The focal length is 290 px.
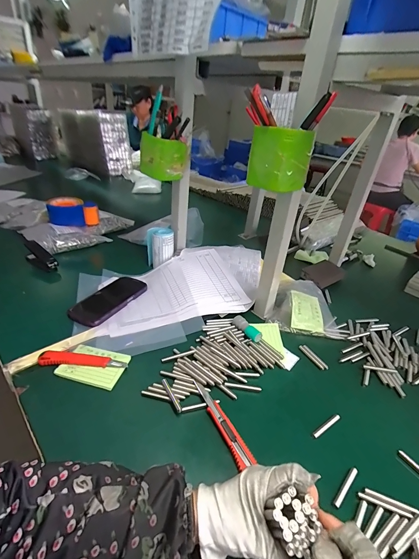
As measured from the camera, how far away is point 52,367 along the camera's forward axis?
18.03 inches

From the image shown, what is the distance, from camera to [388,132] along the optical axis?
0.628 meters

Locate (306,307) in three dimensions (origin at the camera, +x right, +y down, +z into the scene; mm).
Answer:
(206, 60, 608)

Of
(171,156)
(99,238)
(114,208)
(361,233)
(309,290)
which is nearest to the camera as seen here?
(171,156)

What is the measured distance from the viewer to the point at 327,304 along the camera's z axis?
65.9 cm

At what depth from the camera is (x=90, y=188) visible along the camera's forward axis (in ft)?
5.030

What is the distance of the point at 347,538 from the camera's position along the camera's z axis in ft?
0.757

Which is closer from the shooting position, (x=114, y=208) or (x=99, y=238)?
(x=99, y=238)

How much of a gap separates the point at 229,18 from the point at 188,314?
2.172 ft

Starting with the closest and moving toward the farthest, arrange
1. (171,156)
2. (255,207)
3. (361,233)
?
(171,156)
(255,207)
(361,233)

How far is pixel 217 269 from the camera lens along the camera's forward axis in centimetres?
70.6

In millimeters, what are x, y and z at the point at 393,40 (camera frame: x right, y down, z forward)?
(242, -313, 376)

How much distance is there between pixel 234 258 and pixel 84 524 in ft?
1.999

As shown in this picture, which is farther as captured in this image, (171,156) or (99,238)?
(99,238)

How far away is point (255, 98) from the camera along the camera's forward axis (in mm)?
367

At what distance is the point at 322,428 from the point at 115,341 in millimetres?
360

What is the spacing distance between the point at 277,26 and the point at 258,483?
0.602m

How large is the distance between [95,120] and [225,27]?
114.2cm

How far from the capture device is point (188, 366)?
1.557ft

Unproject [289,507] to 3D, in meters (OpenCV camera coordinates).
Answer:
(0.070, 0.199, 0.251)

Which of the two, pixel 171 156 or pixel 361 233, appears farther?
pixel 361 233

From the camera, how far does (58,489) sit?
26.0 cm

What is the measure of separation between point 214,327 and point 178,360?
0.112 m
